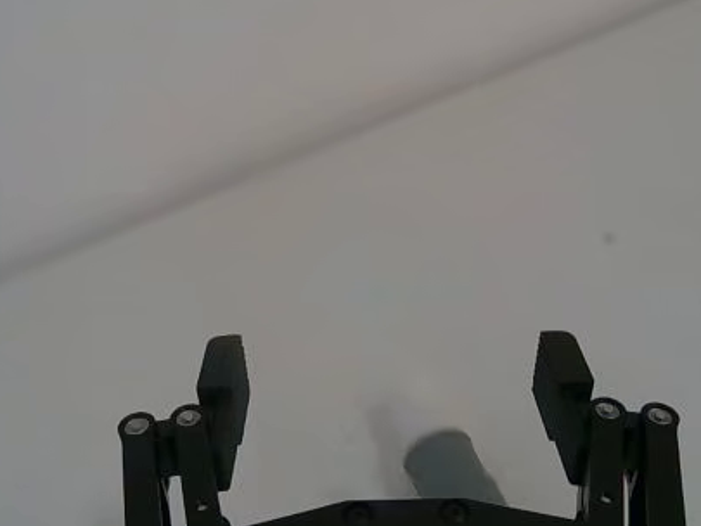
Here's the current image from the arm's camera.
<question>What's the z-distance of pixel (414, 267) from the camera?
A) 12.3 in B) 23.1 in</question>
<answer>A) 12.3 in</answer>
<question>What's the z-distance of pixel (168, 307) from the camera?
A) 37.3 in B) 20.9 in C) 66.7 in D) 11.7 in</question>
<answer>D) 11.7 in</answer>
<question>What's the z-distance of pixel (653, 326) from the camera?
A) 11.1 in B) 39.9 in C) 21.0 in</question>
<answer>A) 11.1 in</answer>
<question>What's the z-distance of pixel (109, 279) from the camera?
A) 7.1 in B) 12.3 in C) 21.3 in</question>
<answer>B) 12.3 in</answer>
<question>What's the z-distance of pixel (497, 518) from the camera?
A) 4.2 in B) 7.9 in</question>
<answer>A) 4.2 in</answer>
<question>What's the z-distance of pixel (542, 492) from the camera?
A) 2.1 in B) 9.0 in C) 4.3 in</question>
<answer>B) 9.0 in</answer>
